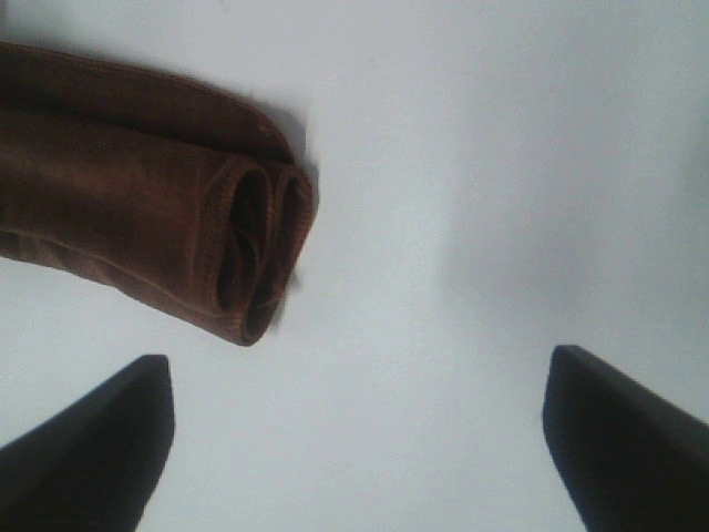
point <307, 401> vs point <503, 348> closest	point <503, 348>
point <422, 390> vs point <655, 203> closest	point <655, 203>
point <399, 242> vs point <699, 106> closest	point <699, 106>
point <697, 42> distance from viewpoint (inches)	6.9
